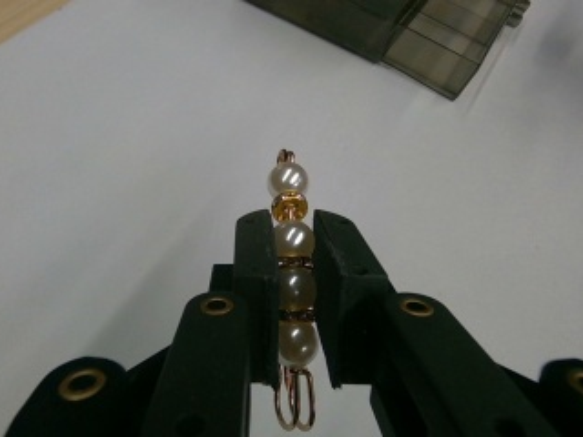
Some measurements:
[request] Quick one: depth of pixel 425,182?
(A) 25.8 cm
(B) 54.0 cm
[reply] (A) 25.8 cm
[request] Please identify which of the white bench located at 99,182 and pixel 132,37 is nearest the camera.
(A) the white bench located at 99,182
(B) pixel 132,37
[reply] (A) the white bench located at 99,182
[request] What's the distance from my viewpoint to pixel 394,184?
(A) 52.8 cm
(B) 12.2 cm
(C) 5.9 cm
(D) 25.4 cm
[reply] (D) 25.4 cm
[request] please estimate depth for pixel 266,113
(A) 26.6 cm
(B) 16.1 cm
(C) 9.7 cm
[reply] (A) 26.6 cm
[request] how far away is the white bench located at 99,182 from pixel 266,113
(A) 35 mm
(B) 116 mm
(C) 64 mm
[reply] (B) 116 mm
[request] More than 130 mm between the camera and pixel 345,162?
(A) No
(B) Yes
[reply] (B) Yes
